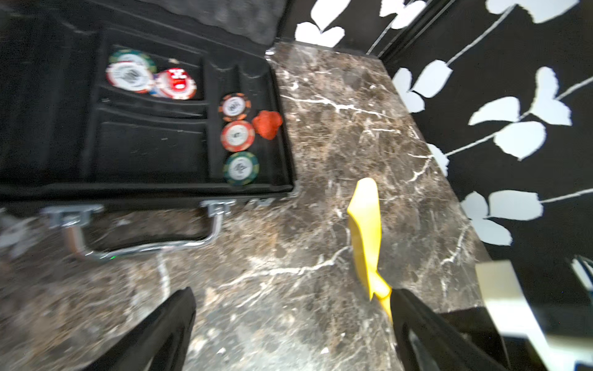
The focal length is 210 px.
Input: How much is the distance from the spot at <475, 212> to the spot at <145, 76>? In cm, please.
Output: Roughly 77.2 cm
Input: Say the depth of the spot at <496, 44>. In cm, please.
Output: Roughly 47.8 cm
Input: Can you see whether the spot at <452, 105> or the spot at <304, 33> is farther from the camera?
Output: The spot at <452, 105>
